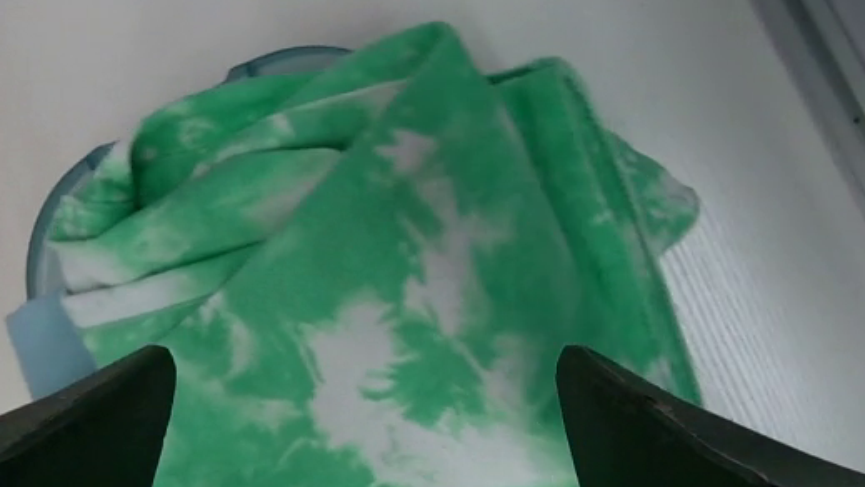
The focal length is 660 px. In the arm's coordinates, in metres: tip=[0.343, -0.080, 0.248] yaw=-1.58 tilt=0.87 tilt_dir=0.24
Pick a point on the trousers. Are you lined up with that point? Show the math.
Trousers: pixel (395, 346)
Where the gripper would land, going straight down: (425, 319)
Offset right in the image ≈ -0.013 m
Offset up in the image ≈ -0.011 m
Image right, in the arm's axes = (cos(yaw), sin(yaw)) = (cos(-1.58), sin(-1.58)) = (-0.009, -1.000)
Image up, in the arm's axes = (-sin(yaw), cos(yaw)) = (1.000, -0.009)
Move = offset right × image right + offset up × image up = -0.013 × (-0.009, -1.000) + (-0.011) × (1.000, -0.009) = (-0.011, 0.013) m
New position = tip + move = (0.343, -0.080) + (-0.011, 0.013) = (0.332, -0.067) m
Distance to move = √((-0.011)² + 0.013²) = 0.017 m
Lined up (within 0.02 m)? 0.017 < 0.02, so yes
